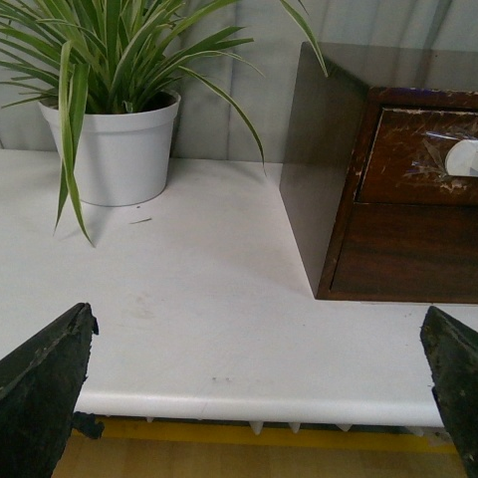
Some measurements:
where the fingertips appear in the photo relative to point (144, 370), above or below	Above.
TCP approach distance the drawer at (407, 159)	22.4 cm.
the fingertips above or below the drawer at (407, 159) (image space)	Below.
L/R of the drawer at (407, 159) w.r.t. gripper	Right.
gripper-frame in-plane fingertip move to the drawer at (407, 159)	14.1 cm right, 3.1 cm down.
